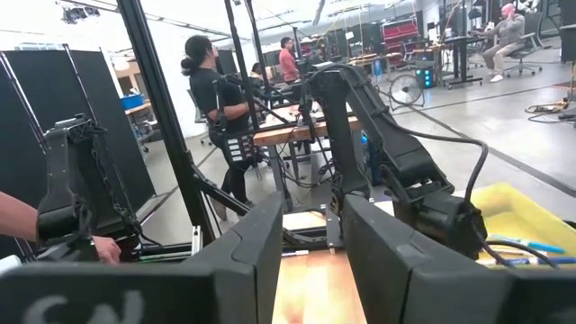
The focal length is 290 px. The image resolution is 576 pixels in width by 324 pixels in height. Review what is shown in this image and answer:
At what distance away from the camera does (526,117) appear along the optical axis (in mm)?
3672

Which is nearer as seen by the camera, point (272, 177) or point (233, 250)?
point (233, 250)

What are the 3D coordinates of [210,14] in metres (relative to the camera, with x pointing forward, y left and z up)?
(4.636, 1.231, 2.324)

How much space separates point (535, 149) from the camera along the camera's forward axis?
9.400 ft

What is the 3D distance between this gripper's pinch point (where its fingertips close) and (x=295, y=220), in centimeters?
74.9

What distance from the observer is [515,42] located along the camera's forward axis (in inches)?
189.55

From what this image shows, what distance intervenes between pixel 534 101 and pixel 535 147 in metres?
1.802

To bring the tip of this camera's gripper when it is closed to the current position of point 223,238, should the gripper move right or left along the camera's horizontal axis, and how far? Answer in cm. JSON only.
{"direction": "left", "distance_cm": 2.6}

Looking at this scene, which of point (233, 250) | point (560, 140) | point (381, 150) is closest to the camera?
point (233, 250)

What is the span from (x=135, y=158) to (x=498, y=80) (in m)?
6.101

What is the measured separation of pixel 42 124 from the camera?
206.7cm

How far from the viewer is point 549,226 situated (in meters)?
0.540

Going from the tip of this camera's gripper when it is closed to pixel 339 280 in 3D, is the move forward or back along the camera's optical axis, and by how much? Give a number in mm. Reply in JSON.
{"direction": "forward", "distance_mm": 495}

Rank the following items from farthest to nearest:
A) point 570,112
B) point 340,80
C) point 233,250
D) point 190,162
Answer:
point 570,112 > point 190,162 > point 340,80 > point 233,250

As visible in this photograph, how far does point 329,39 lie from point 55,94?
3871 mm

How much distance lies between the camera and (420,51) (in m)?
4.971

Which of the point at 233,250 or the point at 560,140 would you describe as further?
the point at 560,140

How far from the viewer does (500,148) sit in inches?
119.32

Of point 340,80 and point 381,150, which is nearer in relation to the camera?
point 381,150

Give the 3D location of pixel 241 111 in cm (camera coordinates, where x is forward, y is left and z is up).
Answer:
(202.4, 31.6, 34.1)

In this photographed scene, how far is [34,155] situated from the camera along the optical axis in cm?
199.9

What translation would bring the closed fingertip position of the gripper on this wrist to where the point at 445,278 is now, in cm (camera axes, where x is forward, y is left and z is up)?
(-5.8, -1.7, -0.2)

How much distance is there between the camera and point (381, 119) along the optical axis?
1.617ft

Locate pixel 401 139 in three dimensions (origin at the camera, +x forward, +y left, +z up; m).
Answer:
(0.468, -0.184, 0.034)

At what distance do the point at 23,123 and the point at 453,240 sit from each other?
8.396 ft

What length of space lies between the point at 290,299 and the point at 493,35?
19.617 feet

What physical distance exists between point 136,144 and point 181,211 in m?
0.963
